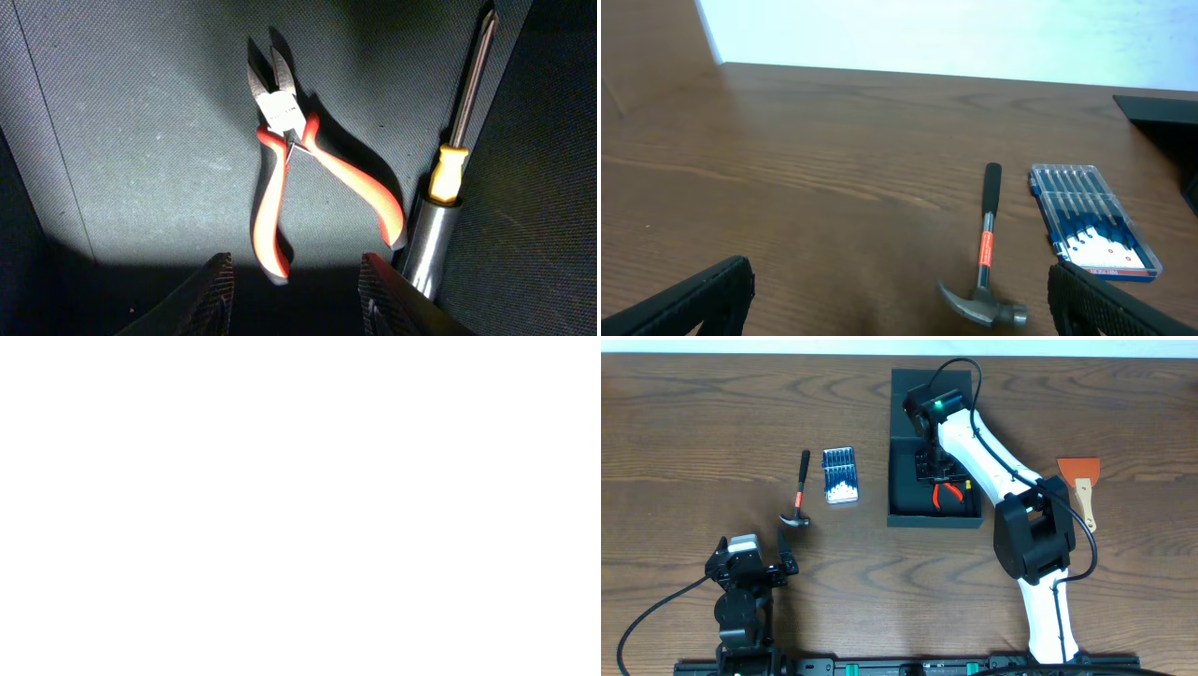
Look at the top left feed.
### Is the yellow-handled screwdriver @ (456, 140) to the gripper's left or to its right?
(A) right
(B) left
A

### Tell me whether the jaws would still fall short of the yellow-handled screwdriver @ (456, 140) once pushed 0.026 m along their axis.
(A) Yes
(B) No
A

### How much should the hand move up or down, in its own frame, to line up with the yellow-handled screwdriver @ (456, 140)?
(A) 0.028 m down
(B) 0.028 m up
B

